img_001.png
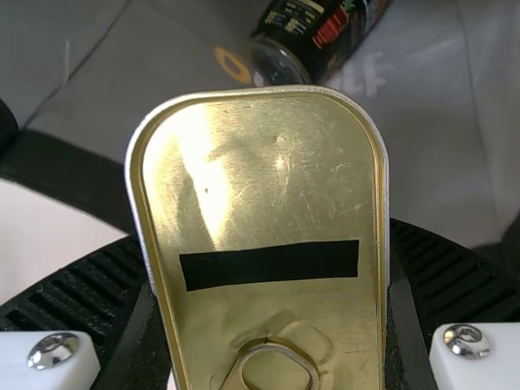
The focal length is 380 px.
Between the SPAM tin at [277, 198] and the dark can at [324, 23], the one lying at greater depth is the dark can.
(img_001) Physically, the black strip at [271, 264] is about 4 centimetres in length.
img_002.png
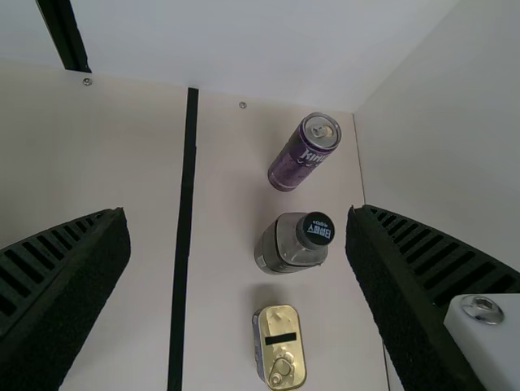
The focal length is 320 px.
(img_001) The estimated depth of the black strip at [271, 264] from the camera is 9 centimetres.
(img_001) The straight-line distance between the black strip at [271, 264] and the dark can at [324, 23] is 23 centimetres.
